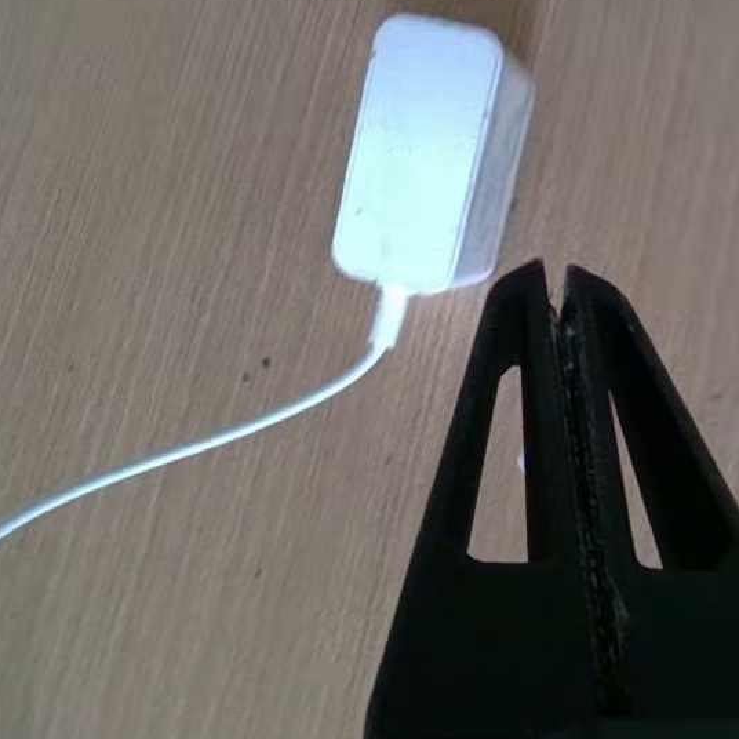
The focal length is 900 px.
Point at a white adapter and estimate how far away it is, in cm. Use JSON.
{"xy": [448, 88], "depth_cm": 18.4}
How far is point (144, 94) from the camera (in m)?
0.257
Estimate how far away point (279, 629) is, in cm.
22.1
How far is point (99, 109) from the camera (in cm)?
25.9
